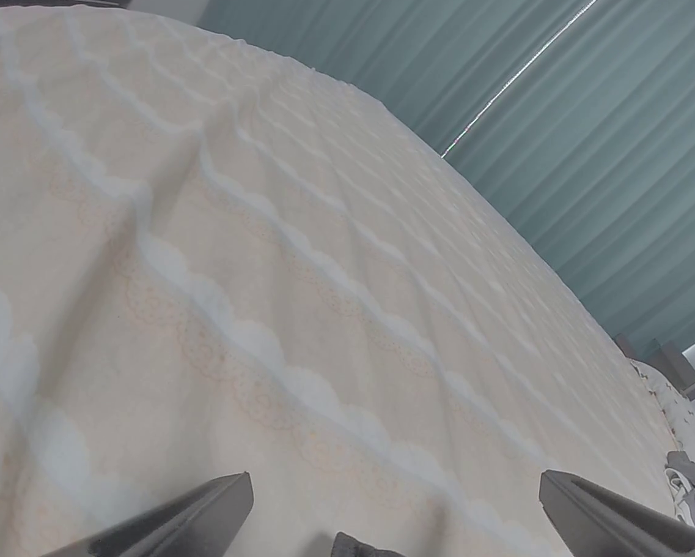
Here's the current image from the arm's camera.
**From the camera, how far is the spot at (442, 546)?
Options: 2.2 centimetres | 4.7 centimetres | 10.0 centimetres**
10.0 centimetres

**From the camera, how far is the spot at (511, 537)?
Options: 22.8 centimetres | 11.8 centimetres | 44.0 centimetres**
11.8 centimetres

**From the camera, how far is the spot at (225, 187)?
Options: 4.7 centimetres | 9.5 centimetres | 19.0 centimetres**
19.0 centimetres

**From the camera, how far is the spot at (439, 495)?
Options: 11.8 centimetres | 21.4 centimetres**
11.8 centimetres

**From the camera, how far is the spot at (481, 109)?
Options: 215.6 centimetres | 122.8 centimetres**
122.8 centimetres

